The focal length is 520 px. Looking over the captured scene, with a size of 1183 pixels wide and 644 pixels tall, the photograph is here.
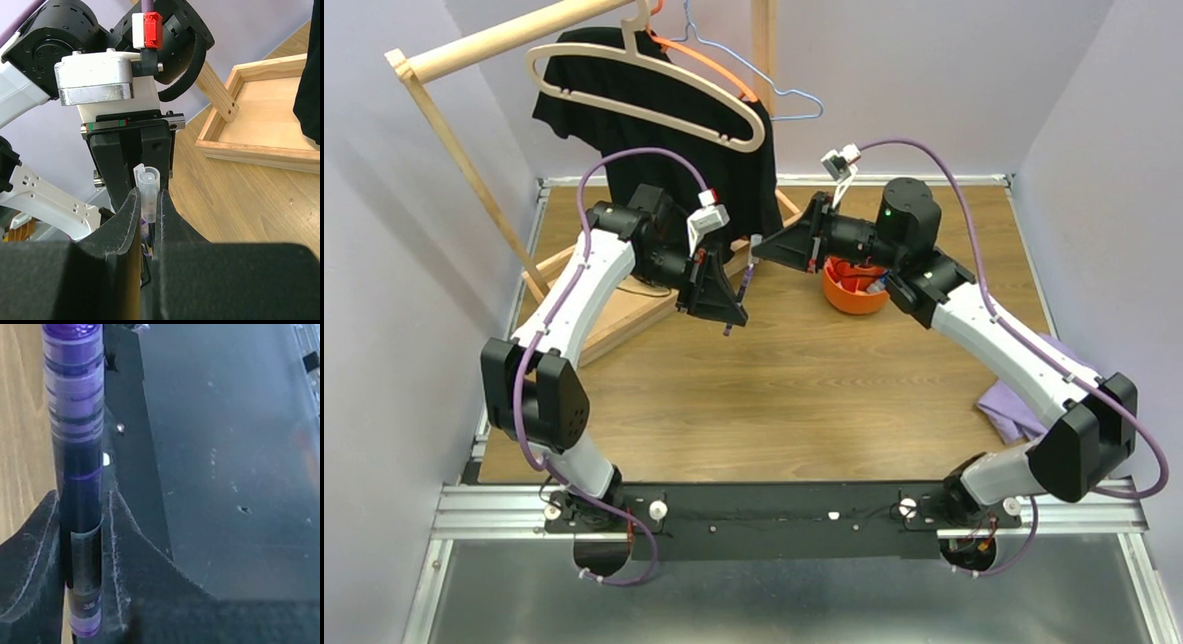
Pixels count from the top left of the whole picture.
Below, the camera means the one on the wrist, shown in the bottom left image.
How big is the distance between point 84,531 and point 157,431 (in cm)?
47.9

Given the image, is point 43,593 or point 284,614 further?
point 43,593

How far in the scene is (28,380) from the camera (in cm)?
49.1

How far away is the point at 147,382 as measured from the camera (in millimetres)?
608

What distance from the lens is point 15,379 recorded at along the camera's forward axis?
18.86 inches

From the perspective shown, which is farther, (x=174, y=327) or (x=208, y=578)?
(x=174, y=327)

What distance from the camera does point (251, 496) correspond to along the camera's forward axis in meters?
0.670

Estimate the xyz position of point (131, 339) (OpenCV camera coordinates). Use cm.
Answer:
(-3.5, -17.3, 61.3)

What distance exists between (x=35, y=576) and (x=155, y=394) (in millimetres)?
536

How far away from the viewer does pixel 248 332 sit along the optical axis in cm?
81.3

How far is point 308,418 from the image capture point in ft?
2.769

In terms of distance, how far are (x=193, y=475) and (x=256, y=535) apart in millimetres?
113

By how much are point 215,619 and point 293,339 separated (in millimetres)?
938

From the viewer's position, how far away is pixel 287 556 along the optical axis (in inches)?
26.78

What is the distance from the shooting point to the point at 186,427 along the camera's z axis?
62.9 centimetres

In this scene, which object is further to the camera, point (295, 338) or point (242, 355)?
point (295, 338)

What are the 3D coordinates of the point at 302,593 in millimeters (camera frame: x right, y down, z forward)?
(172, 134, 674)
